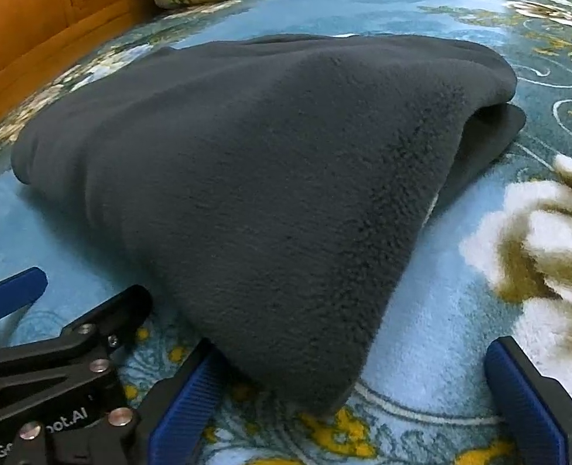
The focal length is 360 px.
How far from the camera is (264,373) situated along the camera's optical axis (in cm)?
8.5

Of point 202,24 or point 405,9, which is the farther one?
point 202,24

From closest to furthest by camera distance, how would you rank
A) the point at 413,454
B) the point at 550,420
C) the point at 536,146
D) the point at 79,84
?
the point at 550,420 < the point at 413,454 < the point at 536,146 < the point at 79,84

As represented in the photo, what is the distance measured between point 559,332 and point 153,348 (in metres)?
0.153

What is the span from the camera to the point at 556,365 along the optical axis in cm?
8.6

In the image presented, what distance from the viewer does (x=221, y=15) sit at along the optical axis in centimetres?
71.2

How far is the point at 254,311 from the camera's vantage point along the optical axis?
0.290ft

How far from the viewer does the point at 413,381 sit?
0.330ft

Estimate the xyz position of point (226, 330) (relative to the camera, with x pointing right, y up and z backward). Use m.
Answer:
(-0.016, -0.025, -0.091)

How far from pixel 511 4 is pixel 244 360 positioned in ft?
2.206

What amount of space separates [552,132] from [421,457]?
0.201 m

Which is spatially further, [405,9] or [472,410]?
[405,9]

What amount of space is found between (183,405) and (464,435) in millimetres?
80

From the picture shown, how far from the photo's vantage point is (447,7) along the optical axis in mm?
434

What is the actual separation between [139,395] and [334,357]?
0.087 meters

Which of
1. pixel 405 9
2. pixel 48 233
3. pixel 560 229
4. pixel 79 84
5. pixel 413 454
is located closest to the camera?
pixel 413 454

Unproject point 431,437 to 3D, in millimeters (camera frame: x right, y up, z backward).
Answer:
(40, -61, -87)

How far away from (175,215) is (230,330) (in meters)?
0.041

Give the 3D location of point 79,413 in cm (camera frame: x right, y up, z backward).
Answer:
(-6.7, -5.4, -8.8)

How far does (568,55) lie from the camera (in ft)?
0.854

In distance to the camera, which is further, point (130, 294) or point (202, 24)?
point (202, 24)

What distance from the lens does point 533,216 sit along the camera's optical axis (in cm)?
13.0

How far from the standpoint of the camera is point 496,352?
89mm
